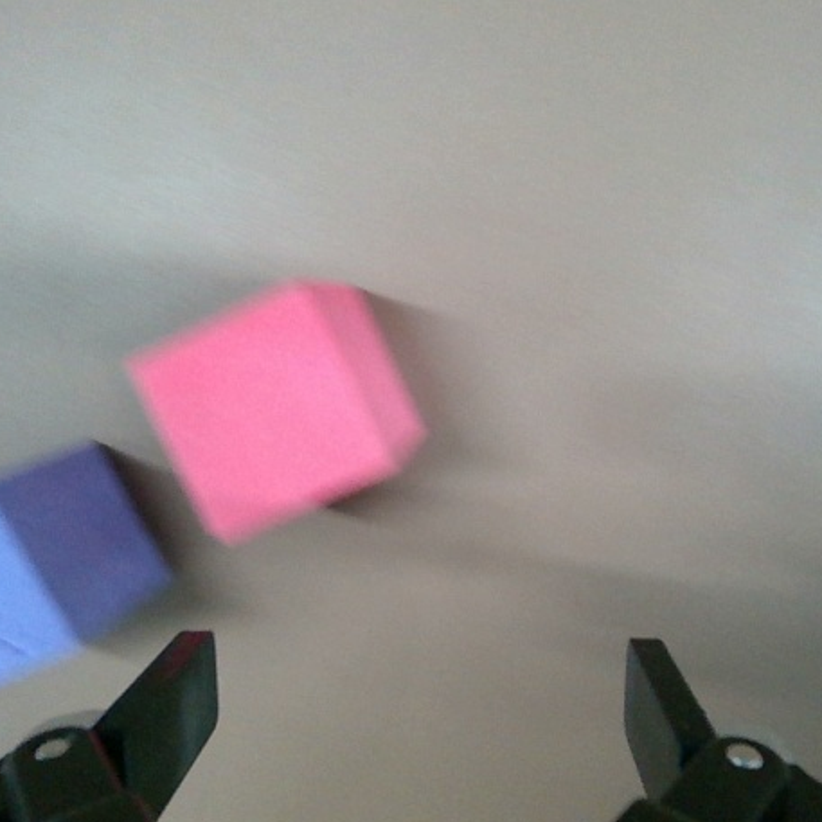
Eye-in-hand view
From the fingertips, the distance to the cube at 283,411 comes to 8 cm.
